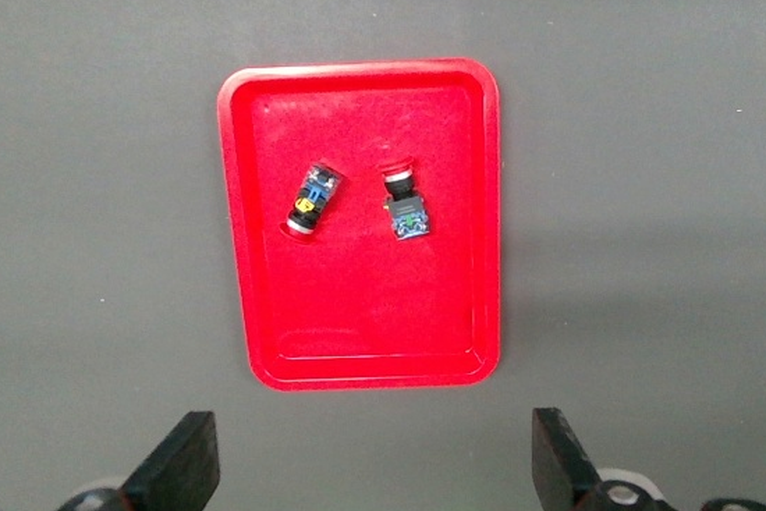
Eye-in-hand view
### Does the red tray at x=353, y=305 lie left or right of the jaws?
Pretty sure it's left.

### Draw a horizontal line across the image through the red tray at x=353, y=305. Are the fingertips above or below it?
In the image, the fingertips are below the red tray at x=353, y=305.

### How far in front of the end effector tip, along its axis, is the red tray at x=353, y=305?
Roughly 41.6 cm.

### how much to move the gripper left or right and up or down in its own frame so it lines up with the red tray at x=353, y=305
Move the gripper 5.3 cm left and 4.4 cm down.

